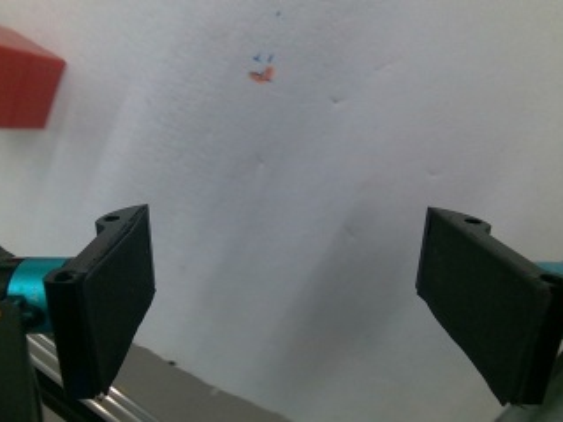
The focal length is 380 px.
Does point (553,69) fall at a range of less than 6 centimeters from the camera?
no
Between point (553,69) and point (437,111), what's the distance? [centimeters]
3.4 centimeters
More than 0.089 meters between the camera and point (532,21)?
yes
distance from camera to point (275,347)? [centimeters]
15.9 centimeters
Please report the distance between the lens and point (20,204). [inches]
6.6 inches
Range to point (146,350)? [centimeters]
17.1 centimeters
